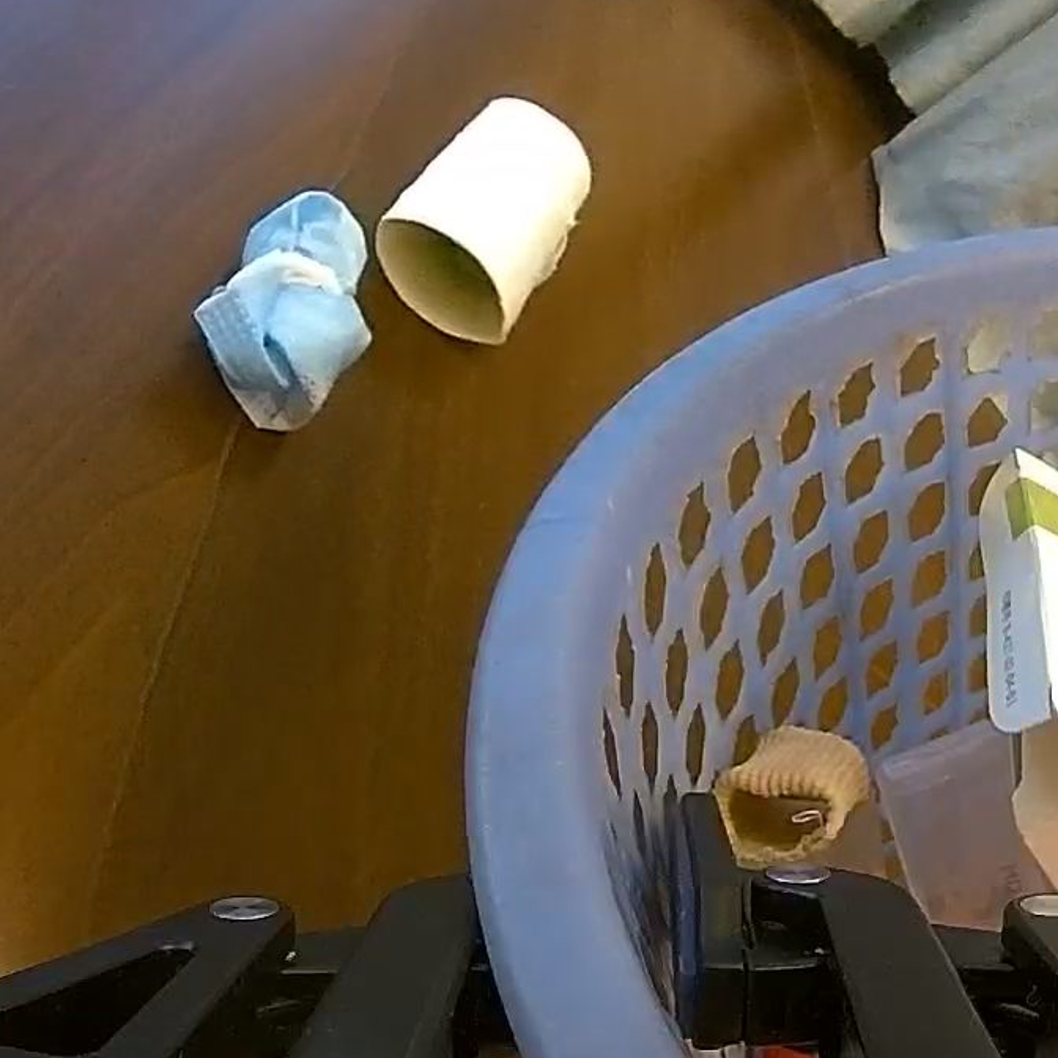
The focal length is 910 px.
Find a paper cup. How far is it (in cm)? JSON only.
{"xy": [480, 229], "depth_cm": 29.9}
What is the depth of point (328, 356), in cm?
24.1
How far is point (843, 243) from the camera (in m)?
0.71
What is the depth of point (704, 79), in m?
0.68
